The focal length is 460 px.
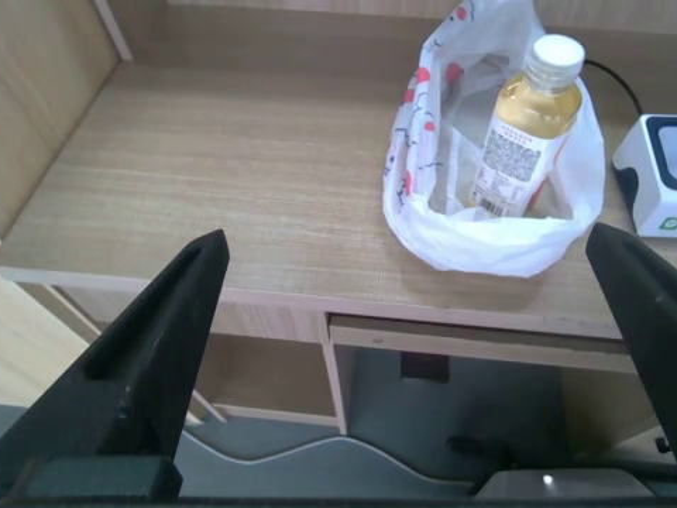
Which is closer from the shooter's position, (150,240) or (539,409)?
(150,240)

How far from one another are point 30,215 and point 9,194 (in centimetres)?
2.6

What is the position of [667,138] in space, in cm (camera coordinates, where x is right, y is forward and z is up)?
(31.1, 42.5, 10.9)

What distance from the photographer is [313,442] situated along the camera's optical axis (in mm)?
985

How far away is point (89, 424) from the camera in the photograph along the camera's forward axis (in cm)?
7.4

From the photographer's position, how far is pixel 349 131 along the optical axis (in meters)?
0.53

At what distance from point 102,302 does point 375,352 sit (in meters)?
0.69

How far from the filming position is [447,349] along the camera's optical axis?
51.4 centimetres

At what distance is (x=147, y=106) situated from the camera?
56.0 cm

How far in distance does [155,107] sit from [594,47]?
1.883 feet

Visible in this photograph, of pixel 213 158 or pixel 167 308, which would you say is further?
pixel 213 158

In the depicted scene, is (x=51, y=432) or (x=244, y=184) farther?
(x=244, y=184)

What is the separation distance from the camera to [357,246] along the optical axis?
0.44 meters

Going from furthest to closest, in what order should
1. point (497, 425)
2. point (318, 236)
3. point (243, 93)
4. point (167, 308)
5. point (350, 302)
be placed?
point (497, 425) → point (243, 93) → point (318, 236) → point (350, 302) → point (167, 308)

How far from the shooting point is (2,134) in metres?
0.45

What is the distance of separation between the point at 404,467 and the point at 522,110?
81.4 centimetres

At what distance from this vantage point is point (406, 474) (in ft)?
3.09

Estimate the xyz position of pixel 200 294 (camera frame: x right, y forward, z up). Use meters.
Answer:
(-0.032, 0.110, -0.009)

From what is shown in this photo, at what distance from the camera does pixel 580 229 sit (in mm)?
364

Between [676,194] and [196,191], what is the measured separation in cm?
45.2

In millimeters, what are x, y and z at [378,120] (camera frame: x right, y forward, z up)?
(47, 538, 152)

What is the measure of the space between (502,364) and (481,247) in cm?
79.7

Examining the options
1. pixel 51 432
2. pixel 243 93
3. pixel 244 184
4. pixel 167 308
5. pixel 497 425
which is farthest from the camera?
pixel 497 425
